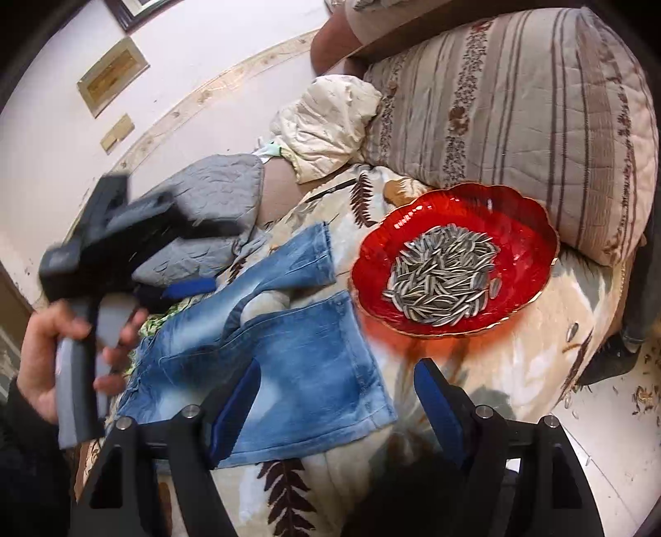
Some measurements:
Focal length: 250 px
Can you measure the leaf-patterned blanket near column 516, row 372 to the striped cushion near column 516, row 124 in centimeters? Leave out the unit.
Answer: 25.3
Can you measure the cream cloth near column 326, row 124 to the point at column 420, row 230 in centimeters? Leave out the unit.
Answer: 52.1
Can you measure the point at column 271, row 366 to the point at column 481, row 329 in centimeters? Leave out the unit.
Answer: 19.7
